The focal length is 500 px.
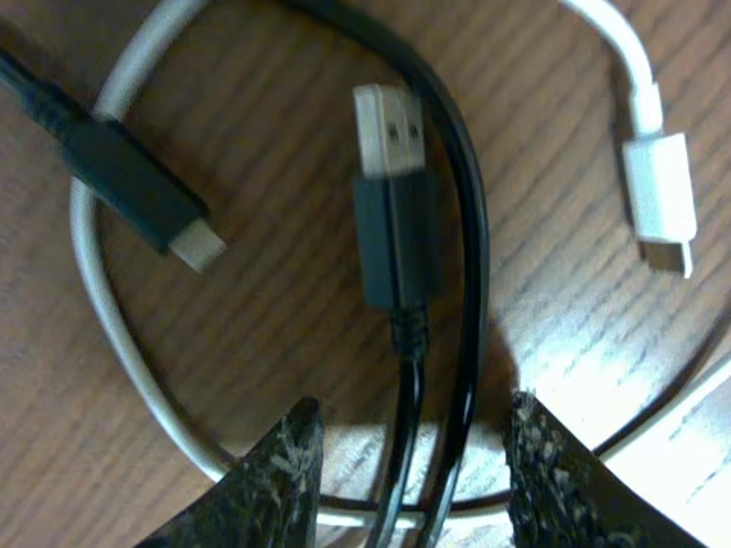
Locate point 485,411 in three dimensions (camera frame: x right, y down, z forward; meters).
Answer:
(0.024, 0.027, 0.096)

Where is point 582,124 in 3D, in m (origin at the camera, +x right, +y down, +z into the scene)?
(0.038, -0.026, 0.082)

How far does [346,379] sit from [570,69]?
69mm

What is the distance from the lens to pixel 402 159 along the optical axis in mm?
79

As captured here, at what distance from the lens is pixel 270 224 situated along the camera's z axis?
90 mm

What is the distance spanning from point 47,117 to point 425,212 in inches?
2.45

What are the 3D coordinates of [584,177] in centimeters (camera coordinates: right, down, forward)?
(3.9, -1.7, 8.4)

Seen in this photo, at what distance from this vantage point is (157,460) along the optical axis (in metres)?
0.104

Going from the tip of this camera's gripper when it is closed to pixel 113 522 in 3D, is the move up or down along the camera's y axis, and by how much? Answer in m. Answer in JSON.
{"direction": "down", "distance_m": 0.018}

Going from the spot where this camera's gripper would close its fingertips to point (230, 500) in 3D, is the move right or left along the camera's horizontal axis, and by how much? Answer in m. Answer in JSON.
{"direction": "left", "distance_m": 0.026}

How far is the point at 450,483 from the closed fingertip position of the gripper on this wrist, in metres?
0.011

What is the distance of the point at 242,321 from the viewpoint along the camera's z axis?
0.311 feet

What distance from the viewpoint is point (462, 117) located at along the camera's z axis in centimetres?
8.2

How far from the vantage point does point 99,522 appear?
0.356 feet

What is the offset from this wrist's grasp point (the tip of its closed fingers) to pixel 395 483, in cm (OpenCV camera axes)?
(-0.2, 0.7, 0.3)

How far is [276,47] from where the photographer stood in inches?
3.24

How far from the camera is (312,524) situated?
0.291 ft

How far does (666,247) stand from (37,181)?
0.113 metres

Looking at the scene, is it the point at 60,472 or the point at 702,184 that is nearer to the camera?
the point at 702,184

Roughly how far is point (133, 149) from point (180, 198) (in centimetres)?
1.1

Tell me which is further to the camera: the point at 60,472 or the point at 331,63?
the point at 60,472

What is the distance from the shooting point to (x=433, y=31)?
8.0cm

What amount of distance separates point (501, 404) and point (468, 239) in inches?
1.36

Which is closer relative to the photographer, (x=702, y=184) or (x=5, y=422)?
(x=702, y=184)

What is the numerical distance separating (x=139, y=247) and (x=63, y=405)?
0.037 meters
